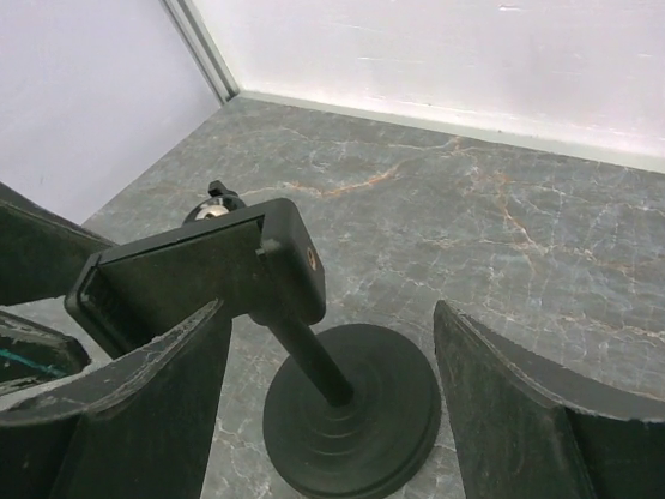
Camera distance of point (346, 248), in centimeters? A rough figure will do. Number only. 39
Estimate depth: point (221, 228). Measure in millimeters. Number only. 140
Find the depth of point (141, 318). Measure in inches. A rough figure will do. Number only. 6
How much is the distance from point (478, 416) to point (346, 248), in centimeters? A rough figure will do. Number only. 29
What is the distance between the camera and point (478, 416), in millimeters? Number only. 105
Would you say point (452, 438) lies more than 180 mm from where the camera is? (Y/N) Y
